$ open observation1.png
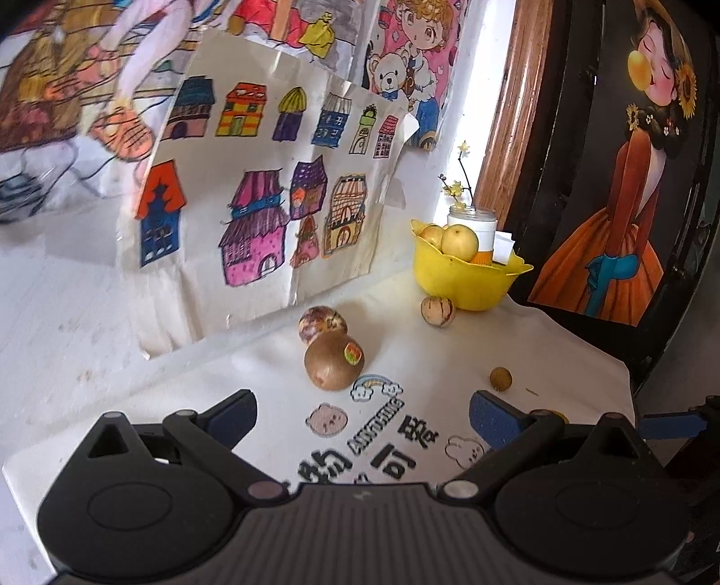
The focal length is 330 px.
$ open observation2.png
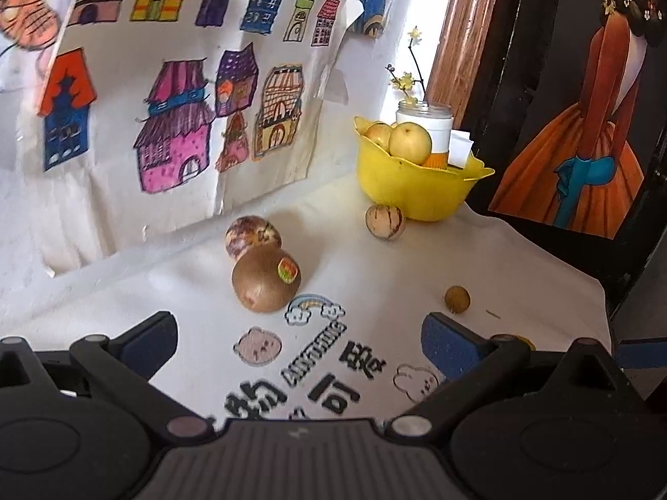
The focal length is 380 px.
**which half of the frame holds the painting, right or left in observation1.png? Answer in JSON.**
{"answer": "right"}

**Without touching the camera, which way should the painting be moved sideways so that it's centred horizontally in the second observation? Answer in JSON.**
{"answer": "left"}

